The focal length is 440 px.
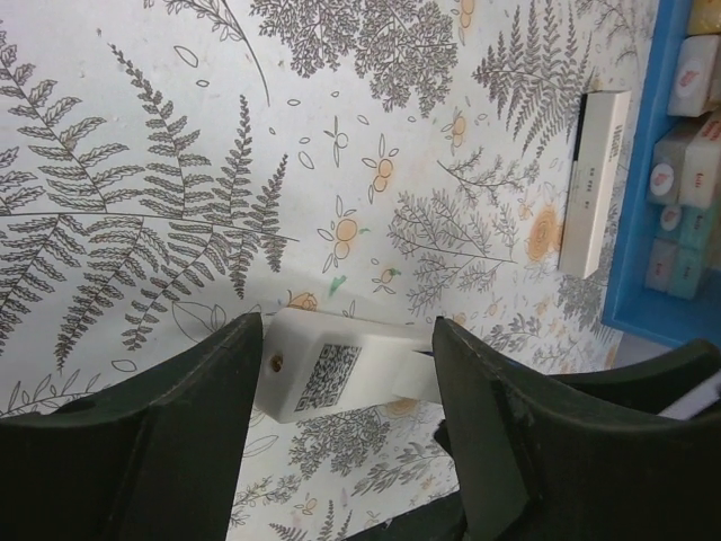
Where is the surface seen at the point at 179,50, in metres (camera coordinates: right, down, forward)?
(-0.055, -0.072, 0.141)

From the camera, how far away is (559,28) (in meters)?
0.29

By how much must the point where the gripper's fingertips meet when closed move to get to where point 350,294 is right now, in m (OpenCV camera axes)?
(0.001, -0.008, 0.078)

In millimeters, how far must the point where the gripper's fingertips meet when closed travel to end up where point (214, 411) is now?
58

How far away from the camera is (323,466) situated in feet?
0.83

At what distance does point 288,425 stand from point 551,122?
0.889ft

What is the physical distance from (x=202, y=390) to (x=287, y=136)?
0.12 meters

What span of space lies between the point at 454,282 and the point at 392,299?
0.192ft

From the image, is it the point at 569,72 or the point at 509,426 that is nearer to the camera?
the point at 509,426

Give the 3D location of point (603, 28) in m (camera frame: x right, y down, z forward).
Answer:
(0.188, -0.184, 0.327)

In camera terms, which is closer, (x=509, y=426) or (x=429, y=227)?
(x=509, y=426)

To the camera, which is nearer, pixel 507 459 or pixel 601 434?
pixel 601 434

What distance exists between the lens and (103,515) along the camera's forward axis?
0.06 m

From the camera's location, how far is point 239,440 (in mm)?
125

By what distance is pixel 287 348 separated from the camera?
0.17m

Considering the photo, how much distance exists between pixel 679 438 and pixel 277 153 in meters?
0.16

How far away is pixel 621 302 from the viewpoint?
1.727ft

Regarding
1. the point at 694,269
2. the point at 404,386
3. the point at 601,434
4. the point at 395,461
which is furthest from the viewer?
the point at 694,269

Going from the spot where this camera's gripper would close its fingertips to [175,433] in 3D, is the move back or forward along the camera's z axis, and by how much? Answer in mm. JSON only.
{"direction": "back", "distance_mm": 70}

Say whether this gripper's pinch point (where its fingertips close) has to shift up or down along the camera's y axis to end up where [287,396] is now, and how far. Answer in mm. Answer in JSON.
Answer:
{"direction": "down", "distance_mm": 29}

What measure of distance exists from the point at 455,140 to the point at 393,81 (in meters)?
0.06

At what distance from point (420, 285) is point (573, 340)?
1.022 feet

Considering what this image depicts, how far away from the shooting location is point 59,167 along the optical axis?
12.8 cm

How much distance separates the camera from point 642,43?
0.38 metres

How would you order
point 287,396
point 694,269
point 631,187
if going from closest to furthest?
point 287,396, point 631,187, point 694,269

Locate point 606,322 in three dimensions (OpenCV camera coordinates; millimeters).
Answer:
(310, 59, 534)

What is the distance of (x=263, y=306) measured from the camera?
192 millimetres
